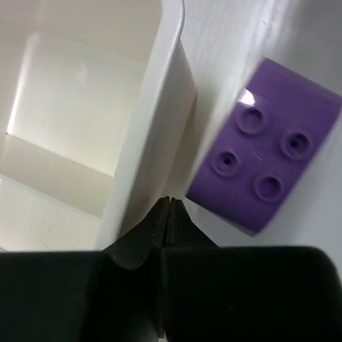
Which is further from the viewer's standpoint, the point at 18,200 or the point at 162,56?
the point at 18,200

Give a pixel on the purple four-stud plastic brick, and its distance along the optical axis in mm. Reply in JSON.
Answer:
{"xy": [265, 164], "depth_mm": 91}

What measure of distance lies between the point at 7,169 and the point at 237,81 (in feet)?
0.457

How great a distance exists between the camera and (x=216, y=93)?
166 mm

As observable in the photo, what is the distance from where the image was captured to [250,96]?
0.091 meters

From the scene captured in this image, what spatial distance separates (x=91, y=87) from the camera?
0.607ft

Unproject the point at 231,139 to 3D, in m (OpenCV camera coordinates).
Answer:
(0.021, -0.011, 0.094)

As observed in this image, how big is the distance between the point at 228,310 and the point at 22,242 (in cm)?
22.5

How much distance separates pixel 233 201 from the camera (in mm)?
97

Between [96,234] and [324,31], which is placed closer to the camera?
[324,31]

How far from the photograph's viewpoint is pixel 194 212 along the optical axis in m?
0.178

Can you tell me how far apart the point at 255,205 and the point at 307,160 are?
2.2 centimetres

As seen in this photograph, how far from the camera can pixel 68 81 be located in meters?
0.189

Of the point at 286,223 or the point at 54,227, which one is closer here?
the point at 286,223

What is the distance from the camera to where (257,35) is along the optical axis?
0.512 ft

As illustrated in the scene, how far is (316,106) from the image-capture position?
0.087 metres

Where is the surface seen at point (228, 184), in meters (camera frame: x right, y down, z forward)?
(0.020, 0.005, 0.096)

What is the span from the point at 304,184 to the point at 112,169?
121 mm
